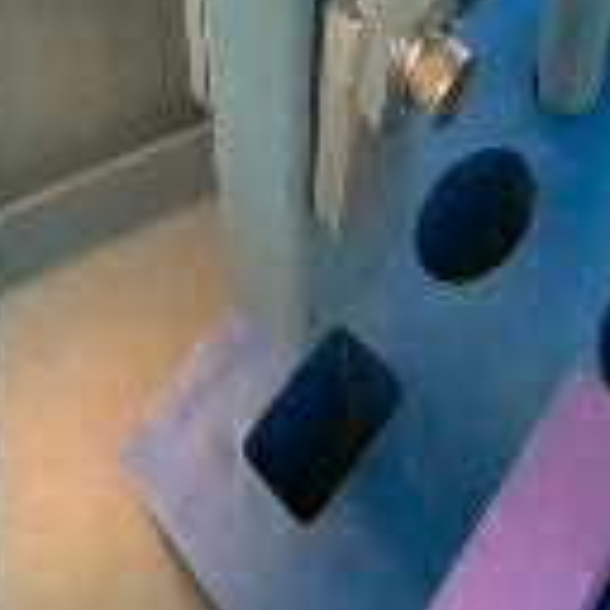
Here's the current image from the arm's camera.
Looking at this photo, what's the depth of the spot at (226, 455)? 216 millimeters from the camera.
The spot at (212, 207) or the spot at (173, 393), farther from camera? The spot at (212, 207) is farther.
Which one's further back, the spot at (355, 416) or the spot at (355, 97)? The spot at (355, 416).
